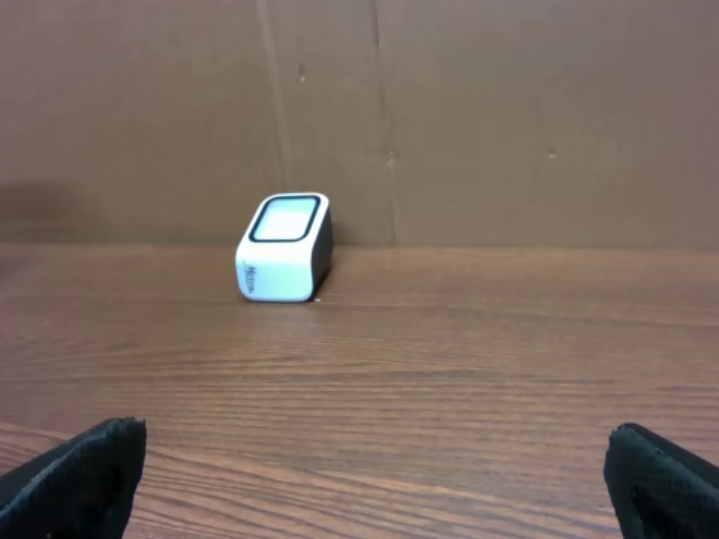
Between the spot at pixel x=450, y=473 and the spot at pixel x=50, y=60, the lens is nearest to the spot at pixel x=450, y=473.
